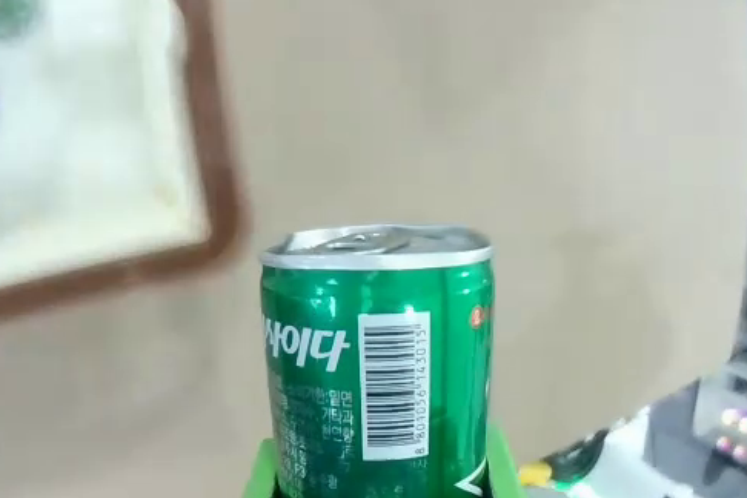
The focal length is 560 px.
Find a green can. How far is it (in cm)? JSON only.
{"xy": [377, 311], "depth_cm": 10.0}
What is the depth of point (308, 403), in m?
0.11
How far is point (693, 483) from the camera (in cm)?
277.3
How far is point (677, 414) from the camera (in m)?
2.45
